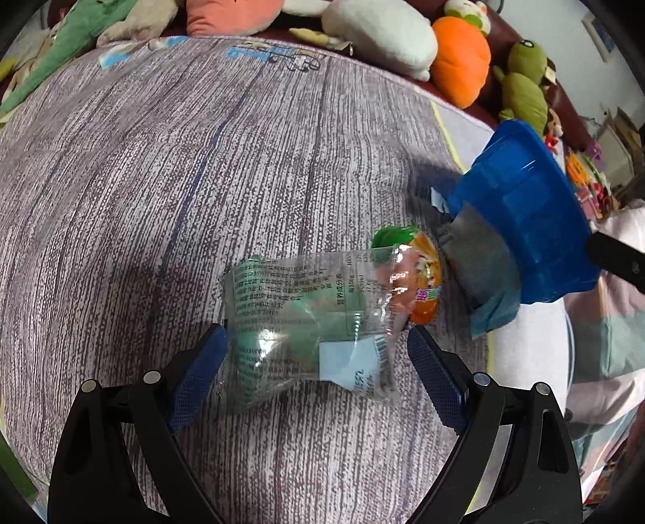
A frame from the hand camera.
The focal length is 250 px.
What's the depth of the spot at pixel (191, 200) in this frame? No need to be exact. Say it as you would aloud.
Fourteen centimetres
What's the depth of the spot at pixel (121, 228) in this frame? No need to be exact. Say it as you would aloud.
Twelve centimetres
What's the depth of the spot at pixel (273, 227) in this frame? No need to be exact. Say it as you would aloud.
Fifteen centimetres
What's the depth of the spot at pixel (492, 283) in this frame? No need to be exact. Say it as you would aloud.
Fourteen centimetres
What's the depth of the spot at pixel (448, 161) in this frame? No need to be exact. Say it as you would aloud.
Twenty-four centimetres
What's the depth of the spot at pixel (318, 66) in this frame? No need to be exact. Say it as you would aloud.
Twenty-four centimetres
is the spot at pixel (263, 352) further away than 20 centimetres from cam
No
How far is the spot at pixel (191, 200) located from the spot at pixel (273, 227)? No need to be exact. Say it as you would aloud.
Six centimetres
